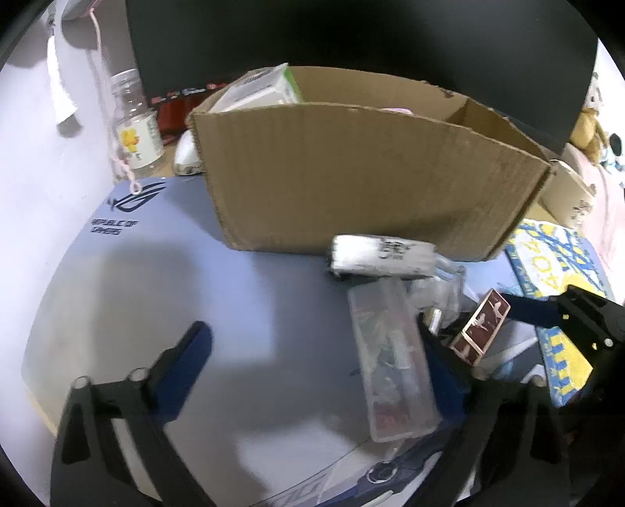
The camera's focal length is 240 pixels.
more distant of the spot at x=442, y=89 / the spot at x=208, y=372	spot at x=442, y=89
farther from viewpoint the spot at x=329, y=52 vs the spot at x=257, y=360	spot at x=329, y=52
the spot at x=296, y=190 depth value (cm)	12.2
more remote of the spot at x=193, y=75 and the spot at x=386, y=204	spot at x=193, y=75
true distance the spot at x=257, y=360 to the spot at x=329, y=52 (cm)	26.2
